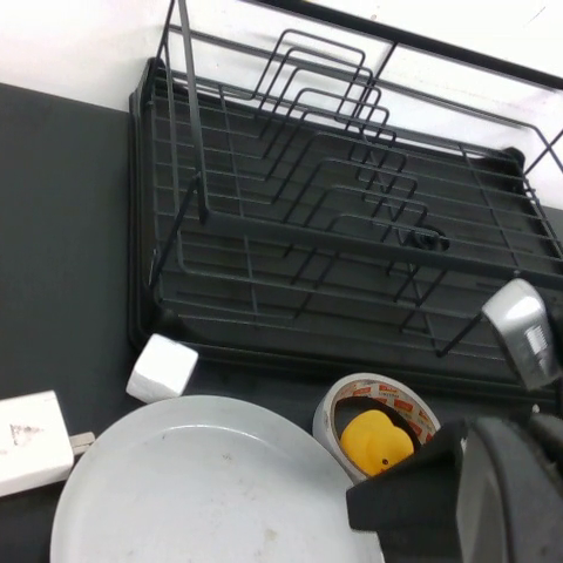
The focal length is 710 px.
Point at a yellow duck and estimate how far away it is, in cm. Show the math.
Location: (378, 428)
Opposite edges: (349, 458), (397, 426)
Span in pixels = √((397 − 349)² + (458 − 426)²) = 58 px
Real span ≈ 4.1 cm
Distance = focal length × real span / span in pixels = 710 × 4.1 / 58 = 50.2 cm
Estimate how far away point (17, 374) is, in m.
0.447
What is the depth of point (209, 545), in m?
0.409
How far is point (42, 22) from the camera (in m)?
0.645
